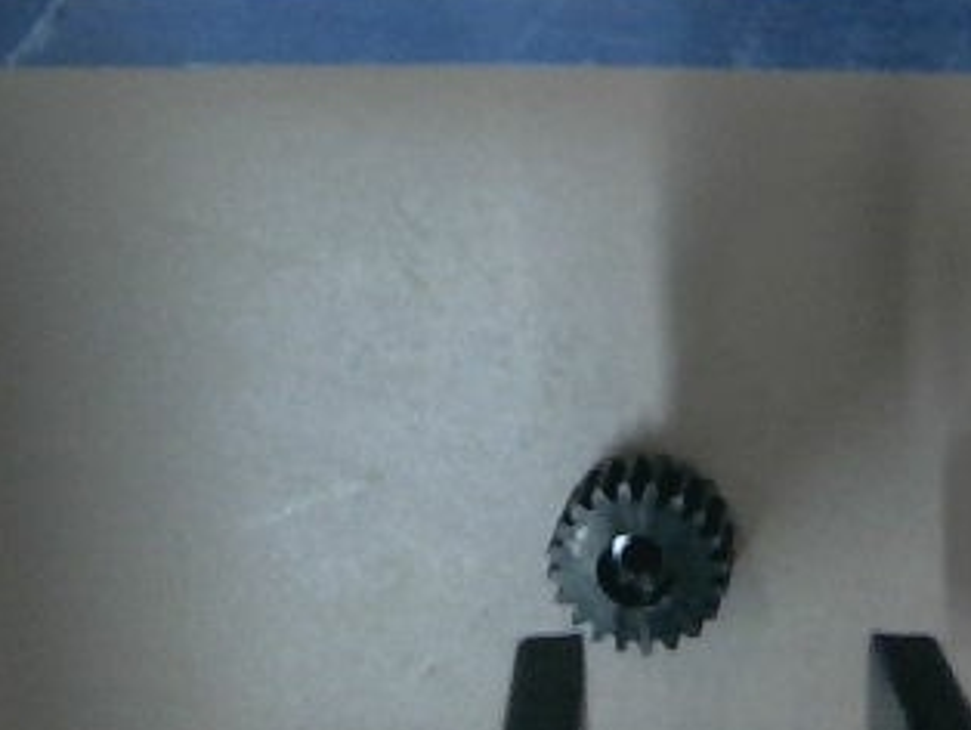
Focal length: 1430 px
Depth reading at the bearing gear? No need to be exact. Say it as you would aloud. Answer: One hundred seventy millimetres.
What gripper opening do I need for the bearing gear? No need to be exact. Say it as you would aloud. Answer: Twenty-two millimetres.
